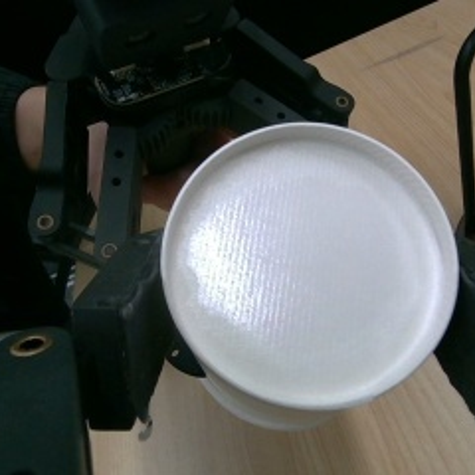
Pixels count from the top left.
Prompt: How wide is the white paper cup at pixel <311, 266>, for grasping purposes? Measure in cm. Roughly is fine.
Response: 5 centimeters

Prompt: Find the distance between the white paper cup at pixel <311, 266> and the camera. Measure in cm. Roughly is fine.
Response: 8 centimeters

